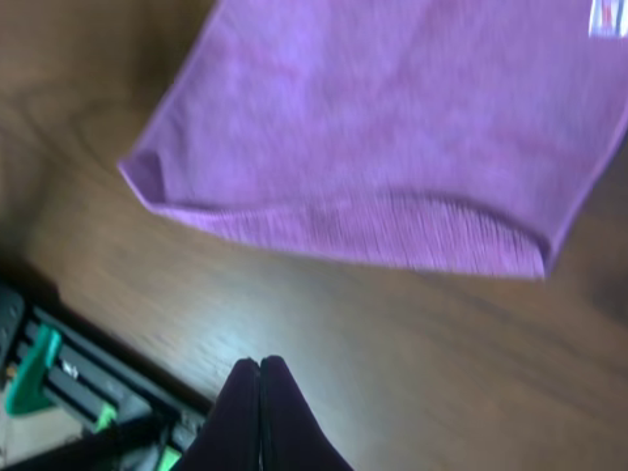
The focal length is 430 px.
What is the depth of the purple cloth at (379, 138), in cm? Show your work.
Actual size ~ 34.1 cm
Endpoints: (140, 138), (620, 138)
Size in the image = 620 - 140 = 480 px
Depth = focal length * actual size / size in the image = 430 * 34.1 / 480 = 30.5 cm
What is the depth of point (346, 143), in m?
0.309
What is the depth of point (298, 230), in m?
0.301
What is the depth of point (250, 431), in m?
0.064
